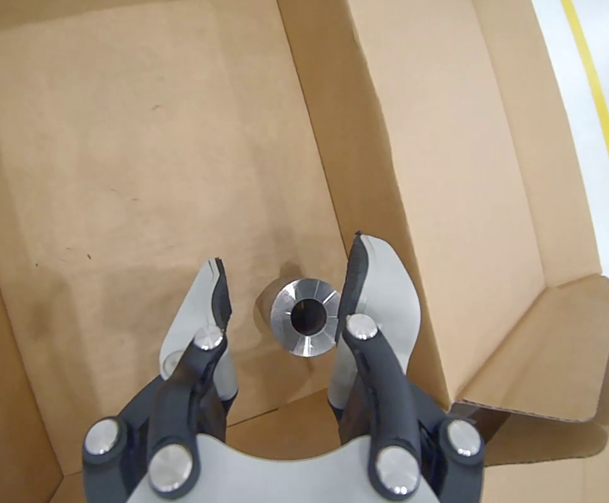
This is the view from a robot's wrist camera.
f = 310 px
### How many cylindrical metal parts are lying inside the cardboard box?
There is one cylindrical metal part in the box.

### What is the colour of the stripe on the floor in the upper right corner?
The stripe on the floor is yellow.

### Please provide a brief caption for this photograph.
Gripper poised around a metal part

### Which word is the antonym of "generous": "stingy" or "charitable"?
Stingy

### What depth would a depth sensor at the camera report for the point at 178,141? Tell me briefly.
18.2 cm or so.

